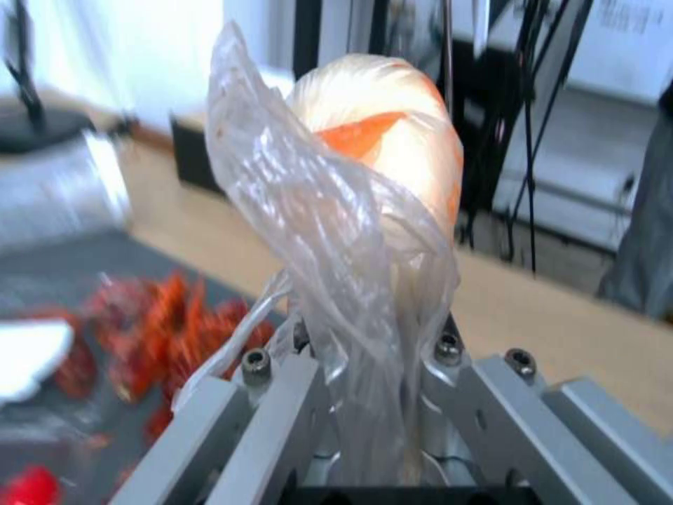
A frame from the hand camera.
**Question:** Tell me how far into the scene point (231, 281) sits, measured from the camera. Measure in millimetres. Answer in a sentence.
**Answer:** Point (231, 281) appears at a camera distance of 414 mm.

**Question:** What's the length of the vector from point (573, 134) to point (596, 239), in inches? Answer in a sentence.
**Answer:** In the real scene, point (573, 134) and point (596, 239) are separated by 23 in, point to point.

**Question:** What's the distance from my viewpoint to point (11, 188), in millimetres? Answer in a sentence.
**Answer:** The depth of point (11, 188) is 365 mm.

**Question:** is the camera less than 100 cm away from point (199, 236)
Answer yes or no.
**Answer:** Yes.

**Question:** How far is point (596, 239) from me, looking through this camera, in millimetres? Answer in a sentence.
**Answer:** The estimated depth of point (596, 239) from the camera is 2272 mm.

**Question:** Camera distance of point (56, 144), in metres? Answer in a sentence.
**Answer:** In this image, the depth of point (56, 144) is roughly 0.56 m.

